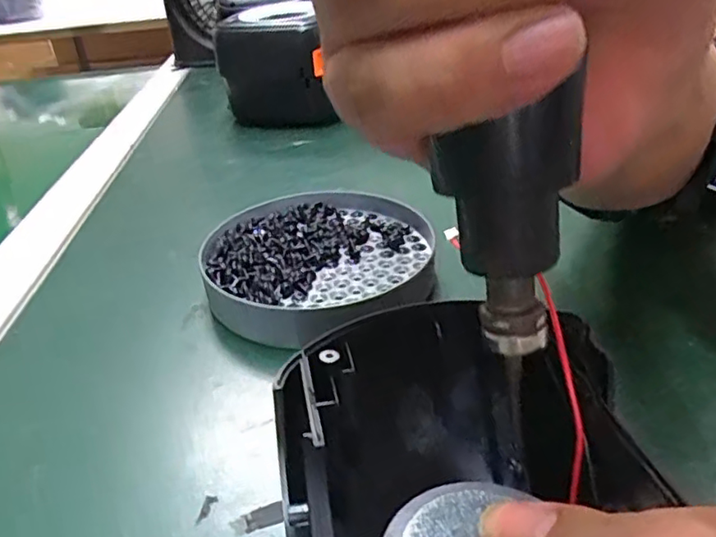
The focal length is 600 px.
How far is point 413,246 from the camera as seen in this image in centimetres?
30.8

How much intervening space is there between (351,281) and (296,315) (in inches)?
1.79

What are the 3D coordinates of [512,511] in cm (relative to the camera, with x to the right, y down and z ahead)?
(3.1, 4.9, 12.3)

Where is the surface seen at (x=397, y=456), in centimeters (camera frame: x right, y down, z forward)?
(1.1, 5.4, 17.5)

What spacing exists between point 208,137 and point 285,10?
0.465 feet

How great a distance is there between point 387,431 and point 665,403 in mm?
108

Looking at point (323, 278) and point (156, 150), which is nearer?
point (323, 278)

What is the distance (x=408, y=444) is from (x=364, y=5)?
12.2 centimetres

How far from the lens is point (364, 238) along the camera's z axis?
1.032 feet

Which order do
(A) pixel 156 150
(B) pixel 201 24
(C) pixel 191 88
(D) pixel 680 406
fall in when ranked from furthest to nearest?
1. (B) pixel 201 24
2. (C) pixel 191 88
3. (A) pixel 156 150
4. (D) pixel 680 406

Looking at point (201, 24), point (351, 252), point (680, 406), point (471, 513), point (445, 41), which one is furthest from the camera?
point (201, 24)

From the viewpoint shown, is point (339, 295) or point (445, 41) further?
point (339, 295)

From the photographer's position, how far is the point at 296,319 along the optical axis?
25.0 centimetres

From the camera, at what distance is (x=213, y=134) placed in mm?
519

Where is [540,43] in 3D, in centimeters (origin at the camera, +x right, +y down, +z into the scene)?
(2.9, -3.6, 9.8)

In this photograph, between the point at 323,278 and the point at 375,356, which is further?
the point at 323,278

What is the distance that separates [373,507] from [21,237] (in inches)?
12.73

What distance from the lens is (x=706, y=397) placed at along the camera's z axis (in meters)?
0.222

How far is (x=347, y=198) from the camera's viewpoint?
34.5 cm

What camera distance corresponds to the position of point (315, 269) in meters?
0.293

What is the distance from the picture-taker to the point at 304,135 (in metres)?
0.506

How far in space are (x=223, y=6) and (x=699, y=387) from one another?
21.38 inches

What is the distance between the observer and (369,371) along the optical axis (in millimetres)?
177
